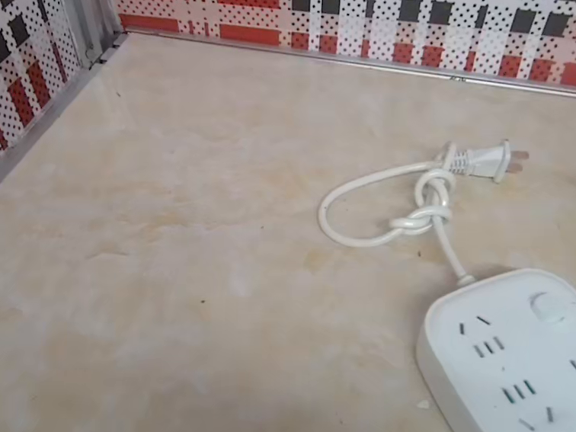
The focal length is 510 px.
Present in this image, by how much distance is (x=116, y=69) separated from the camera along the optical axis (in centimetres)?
50.1

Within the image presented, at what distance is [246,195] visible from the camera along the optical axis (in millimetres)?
385

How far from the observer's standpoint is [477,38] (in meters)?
0.527

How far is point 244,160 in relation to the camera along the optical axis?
0.412 metres

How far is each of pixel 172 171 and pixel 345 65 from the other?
21.1cm

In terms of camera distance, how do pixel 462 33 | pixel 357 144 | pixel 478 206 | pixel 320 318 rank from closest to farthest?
pixel 320 318 < pixel 478 206 < pixel 357 144 < pixel 462 33

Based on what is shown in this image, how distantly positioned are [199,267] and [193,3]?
33.2cm

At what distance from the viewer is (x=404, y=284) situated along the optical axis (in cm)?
33.0

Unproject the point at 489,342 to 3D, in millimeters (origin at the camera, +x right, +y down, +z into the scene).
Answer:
(106, 63, 267)

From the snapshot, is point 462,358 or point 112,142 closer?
point 462,358

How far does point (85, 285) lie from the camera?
0.331 meters

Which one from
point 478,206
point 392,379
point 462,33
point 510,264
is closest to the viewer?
point 392,379

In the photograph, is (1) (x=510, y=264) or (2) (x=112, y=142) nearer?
(1) (x=510, y=264)

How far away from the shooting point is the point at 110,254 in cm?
34.8

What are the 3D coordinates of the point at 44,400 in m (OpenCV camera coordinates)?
(-0.132, 0.094, 0.279)

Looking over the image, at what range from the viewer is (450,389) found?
255 mm

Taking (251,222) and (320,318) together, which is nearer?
(320,318)

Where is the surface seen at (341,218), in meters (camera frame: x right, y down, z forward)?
(0.039, 0.002, 0.368)

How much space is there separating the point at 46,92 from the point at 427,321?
454 mm

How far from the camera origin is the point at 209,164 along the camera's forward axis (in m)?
0.409

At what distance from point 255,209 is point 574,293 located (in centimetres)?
21.0

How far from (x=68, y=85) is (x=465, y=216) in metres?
0.443

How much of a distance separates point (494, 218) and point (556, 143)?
0.112 metres
